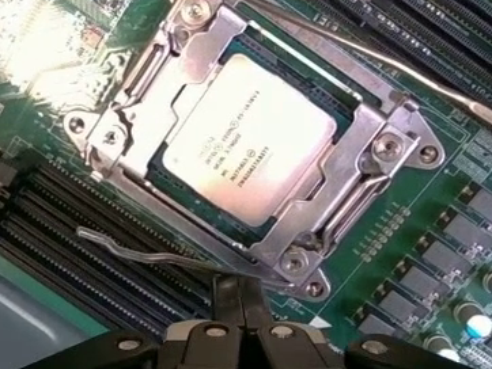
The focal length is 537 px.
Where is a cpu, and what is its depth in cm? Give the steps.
Pixel: (247, 138)
Edges: (205, 197), (290, 85)
Span in pixels = sqrt((290 - 205)^2 + (197 - 85)^2) = 141 px
Physical span ≈ 4.2 cm
Distance from the camera = focal length * physical span / span in pixels = 537 * 4.2 / 141 = 16.0 cm
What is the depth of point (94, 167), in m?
0.171
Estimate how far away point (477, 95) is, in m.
0.153
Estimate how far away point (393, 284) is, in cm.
16.9
